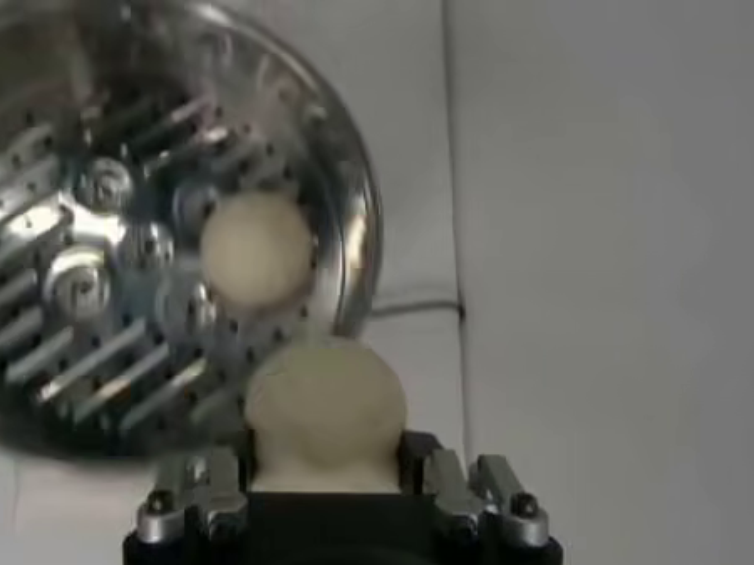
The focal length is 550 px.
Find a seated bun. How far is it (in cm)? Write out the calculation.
Position in the image: (253, 252)
Endpoints: (248, 192), (265, 306)
Span in the image = sqrt((265 - 248)^2 + (306 - 192)^2) = 115 px
Physical span: about 7.8 cm
Depth = focal length * physical span / span in the image = 550 * 7.8 / 115 = 37.3 cm
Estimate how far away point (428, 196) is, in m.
0.609
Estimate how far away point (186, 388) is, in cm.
37.7
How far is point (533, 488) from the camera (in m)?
0.551
